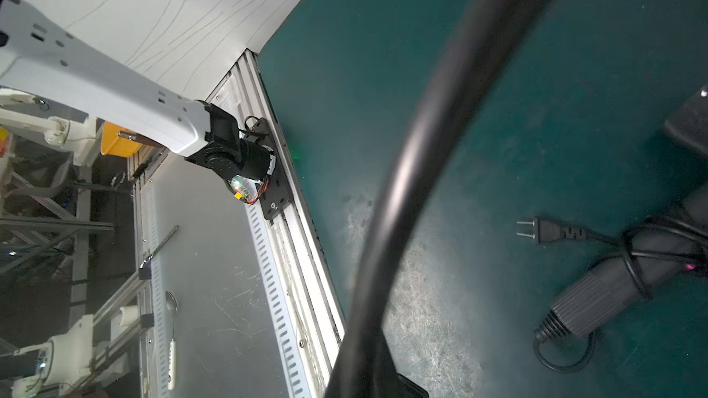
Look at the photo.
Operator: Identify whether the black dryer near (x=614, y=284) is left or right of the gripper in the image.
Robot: right
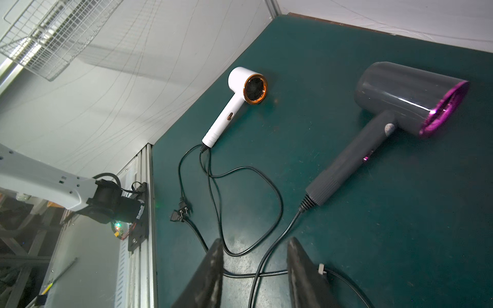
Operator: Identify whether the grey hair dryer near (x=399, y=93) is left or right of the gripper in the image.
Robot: right
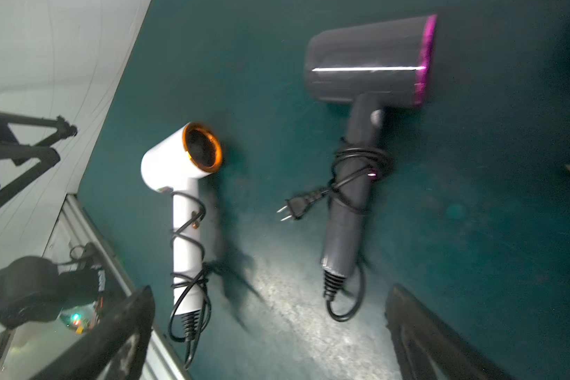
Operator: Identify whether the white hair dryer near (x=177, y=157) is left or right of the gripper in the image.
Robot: left
